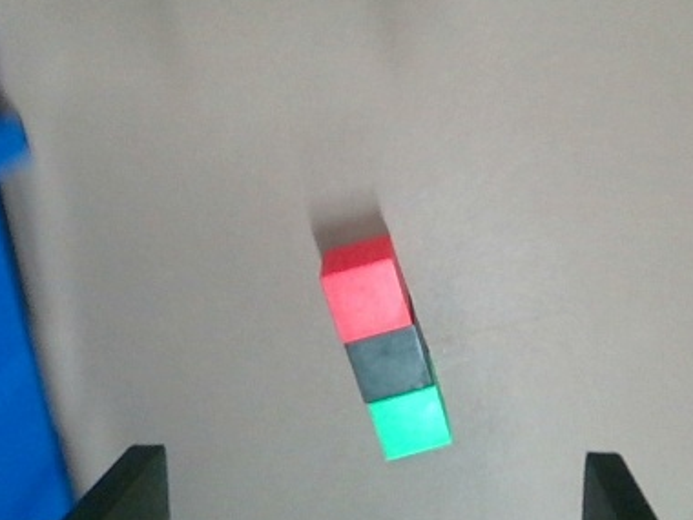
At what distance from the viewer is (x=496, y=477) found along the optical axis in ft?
1.31

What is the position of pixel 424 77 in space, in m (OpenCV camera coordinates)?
(0.037, -0.087, 0.332)

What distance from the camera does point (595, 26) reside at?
0.32 m

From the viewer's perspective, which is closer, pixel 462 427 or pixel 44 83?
pixel 44 83

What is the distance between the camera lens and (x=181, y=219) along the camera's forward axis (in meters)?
0.36

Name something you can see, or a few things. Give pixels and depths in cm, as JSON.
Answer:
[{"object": "red cube", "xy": [363, 289], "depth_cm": 33.1}]

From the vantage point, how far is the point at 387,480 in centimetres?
40.2

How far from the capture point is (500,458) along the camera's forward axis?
0.40 meters

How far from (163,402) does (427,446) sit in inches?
5.60

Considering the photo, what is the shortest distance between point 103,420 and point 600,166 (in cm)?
29.2

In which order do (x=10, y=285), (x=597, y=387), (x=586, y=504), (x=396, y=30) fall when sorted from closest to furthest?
(x=586, y=504)
(x=396, y=30)
(x=10, y=285)
(x=597, y=387)

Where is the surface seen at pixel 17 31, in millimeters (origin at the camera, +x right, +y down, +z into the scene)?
(-147, -103, 328)

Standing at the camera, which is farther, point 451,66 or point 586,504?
point 451,66

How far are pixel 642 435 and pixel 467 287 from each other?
136 mm

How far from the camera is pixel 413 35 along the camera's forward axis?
326 millimetres

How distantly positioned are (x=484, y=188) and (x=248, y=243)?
12.1cm

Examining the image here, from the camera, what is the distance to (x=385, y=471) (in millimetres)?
400

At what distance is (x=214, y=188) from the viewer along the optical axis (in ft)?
1.15
